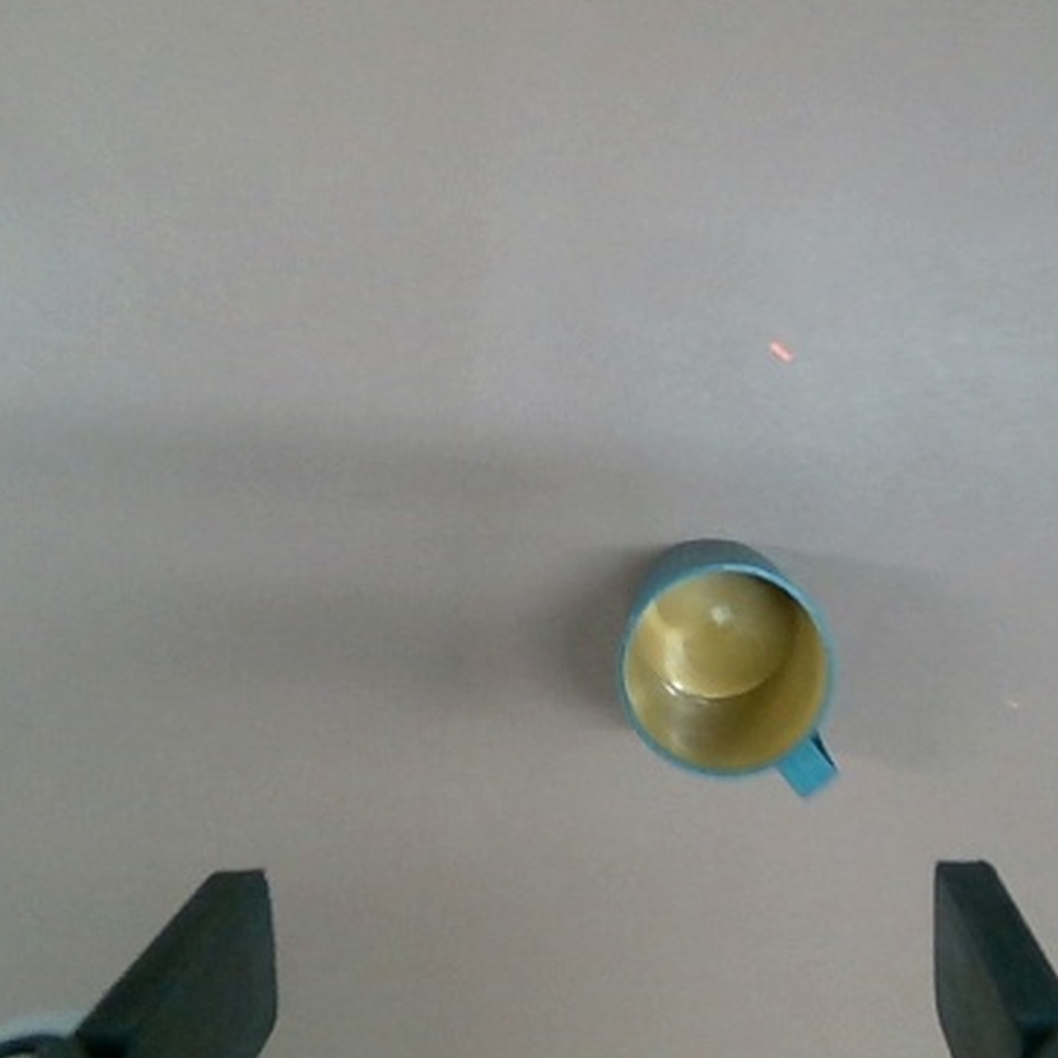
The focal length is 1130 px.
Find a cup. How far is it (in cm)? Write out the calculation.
Position in the image: (725, 646)
Opposite edges: (728, 542), (728, 774)
Span in pixels = 774 − 542 = 232 px
Physical span ≈ 9.8 cm
Distance from the camera = focal length × physical span / span in pixels = 1130 × 9.8 / 232 = 47.7 cm
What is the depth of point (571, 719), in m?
0.52
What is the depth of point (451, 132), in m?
0.50
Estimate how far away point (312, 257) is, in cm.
50.5
